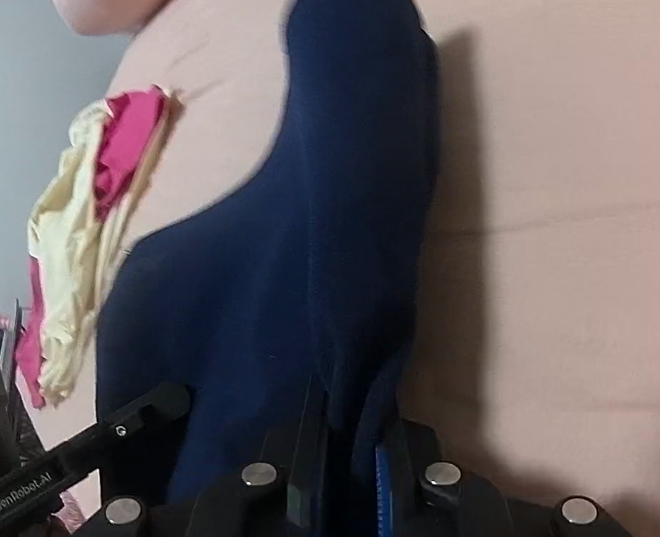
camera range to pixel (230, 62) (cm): 36.8
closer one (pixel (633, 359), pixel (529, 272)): pixel (633, 359)
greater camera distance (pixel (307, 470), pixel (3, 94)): pixel (3, 94)
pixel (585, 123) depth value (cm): 12.5
